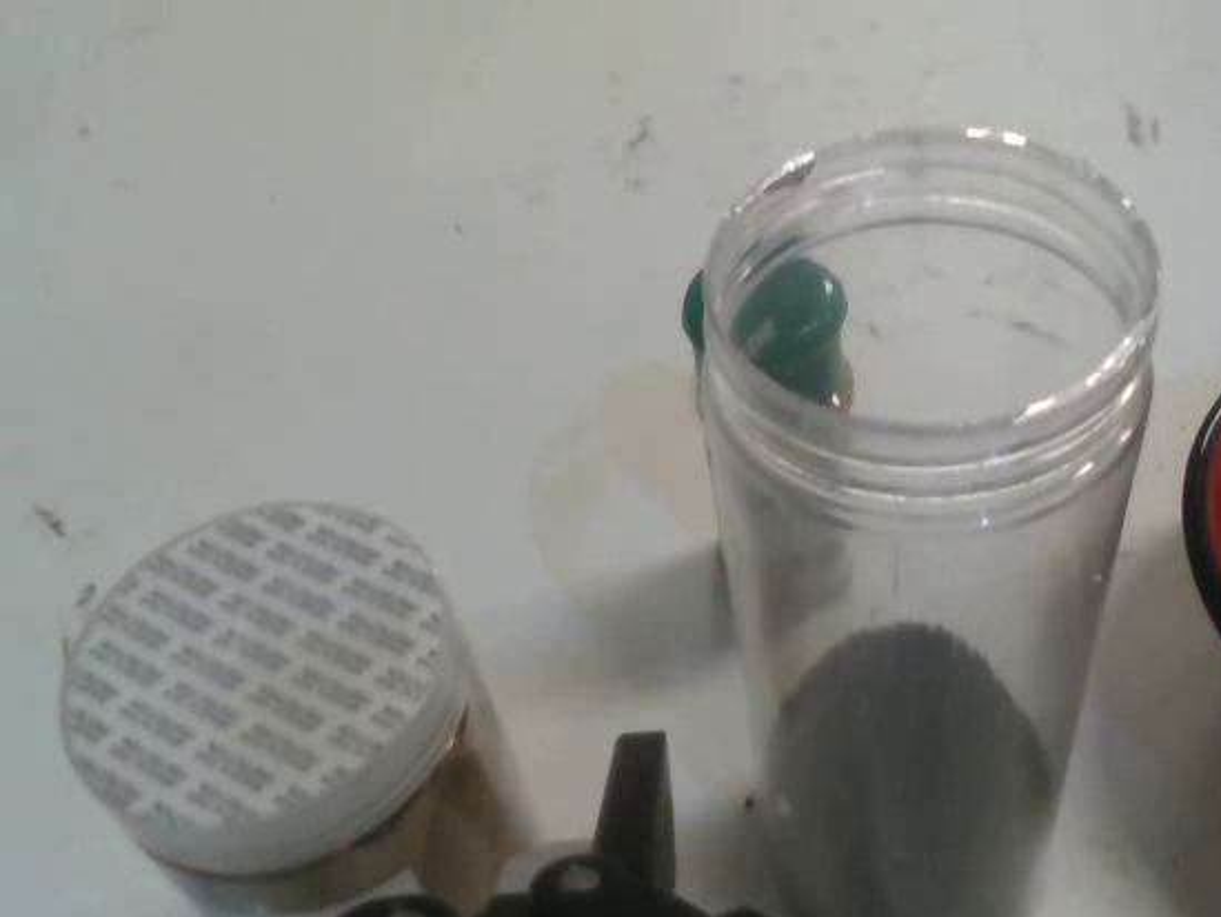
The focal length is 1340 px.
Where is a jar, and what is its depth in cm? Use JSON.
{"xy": [915, 700], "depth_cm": 21.2}
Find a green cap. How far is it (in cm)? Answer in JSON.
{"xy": [786, 327], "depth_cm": 20.7}
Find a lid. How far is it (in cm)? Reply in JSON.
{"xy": [263, 693], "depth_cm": 21.7}
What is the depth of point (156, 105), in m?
0.53
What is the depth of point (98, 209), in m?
0.49
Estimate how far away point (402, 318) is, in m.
0.44
